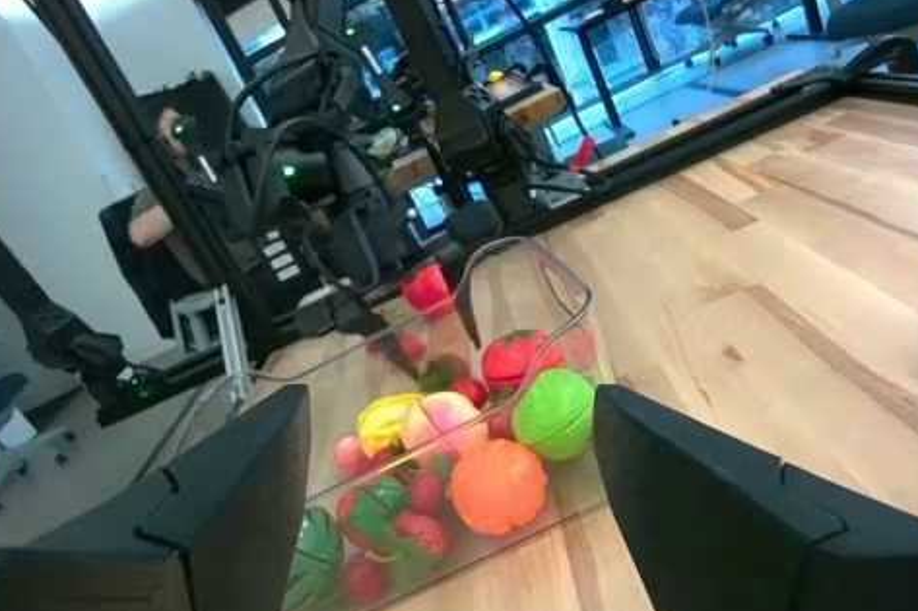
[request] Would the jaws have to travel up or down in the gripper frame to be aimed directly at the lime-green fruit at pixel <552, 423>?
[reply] To aim directly at the lime-green fruit at pixel <552, 423>, the end effector must shift, in its own frame, down.
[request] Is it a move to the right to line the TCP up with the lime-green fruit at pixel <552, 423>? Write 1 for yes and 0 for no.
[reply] 1
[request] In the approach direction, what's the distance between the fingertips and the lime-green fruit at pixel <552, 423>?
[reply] Around 16.8 centimetres forward.
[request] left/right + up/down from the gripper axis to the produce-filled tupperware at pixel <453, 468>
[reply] The gripper should go 1.1 centimetres right and 12.7 centimetres down.
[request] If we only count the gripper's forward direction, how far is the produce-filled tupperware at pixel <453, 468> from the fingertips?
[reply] Approximately 16.3 centimetres.
